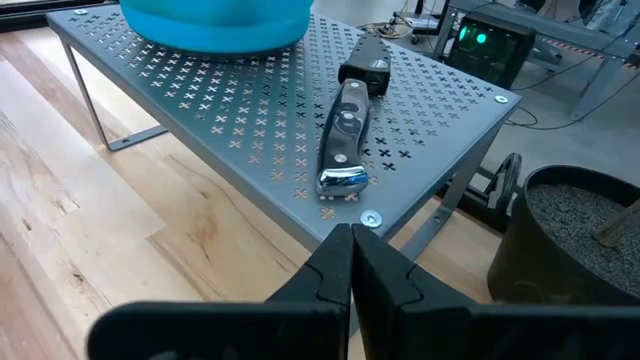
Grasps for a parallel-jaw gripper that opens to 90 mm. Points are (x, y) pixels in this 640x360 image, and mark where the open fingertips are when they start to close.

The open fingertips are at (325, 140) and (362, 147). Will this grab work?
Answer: No

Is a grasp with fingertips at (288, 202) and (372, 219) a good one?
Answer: No

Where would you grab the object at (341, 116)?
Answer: [[303, 128], [387, 142]]

